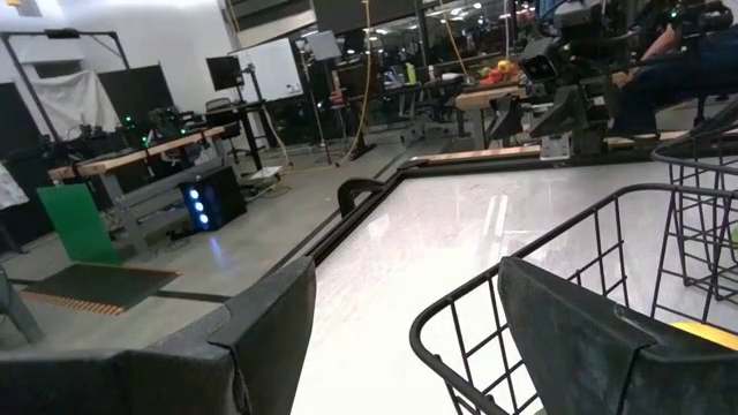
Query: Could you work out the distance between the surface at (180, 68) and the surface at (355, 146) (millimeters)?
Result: 2473
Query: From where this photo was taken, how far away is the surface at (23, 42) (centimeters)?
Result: 337.6
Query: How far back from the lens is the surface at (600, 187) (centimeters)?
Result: 59.2
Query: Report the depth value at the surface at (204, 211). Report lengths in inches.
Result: 135.8
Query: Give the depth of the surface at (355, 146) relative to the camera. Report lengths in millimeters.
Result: 5022
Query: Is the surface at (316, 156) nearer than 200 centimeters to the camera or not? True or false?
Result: False
